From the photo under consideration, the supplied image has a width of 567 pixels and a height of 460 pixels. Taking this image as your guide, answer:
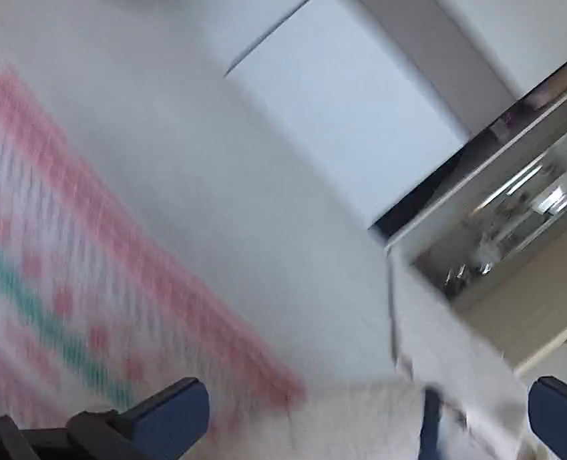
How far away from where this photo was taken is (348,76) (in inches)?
73.25

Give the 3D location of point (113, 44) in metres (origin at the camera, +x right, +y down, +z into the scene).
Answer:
(-0.254, -0.268, 0.655)

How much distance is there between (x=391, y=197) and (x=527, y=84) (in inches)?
29.57

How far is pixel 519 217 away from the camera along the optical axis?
373.9 cm

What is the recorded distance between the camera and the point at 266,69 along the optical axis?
1892 mm

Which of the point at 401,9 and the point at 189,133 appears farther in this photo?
the point at 401,9

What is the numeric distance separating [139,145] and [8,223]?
0.250 meters

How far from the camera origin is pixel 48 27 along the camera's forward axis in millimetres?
501

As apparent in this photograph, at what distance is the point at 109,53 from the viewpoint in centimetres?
61.9

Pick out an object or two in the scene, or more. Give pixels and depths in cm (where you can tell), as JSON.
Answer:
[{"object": "bed", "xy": [124, 134], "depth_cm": 49.5}, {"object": "cream fleece garment", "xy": [358, 448]}]

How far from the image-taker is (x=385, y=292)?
3.026ft

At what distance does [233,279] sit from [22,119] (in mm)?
244

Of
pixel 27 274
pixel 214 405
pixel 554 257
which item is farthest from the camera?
pixel 554 257

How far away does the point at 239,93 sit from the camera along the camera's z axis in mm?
1090

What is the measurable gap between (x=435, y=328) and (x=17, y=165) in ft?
2.883

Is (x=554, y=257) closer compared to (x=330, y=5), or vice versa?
(x=330, y=5)

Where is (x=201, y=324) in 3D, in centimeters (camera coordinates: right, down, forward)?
(-6.3, 7.0, 36.6)

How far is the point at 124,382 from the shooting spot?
0.854 ft
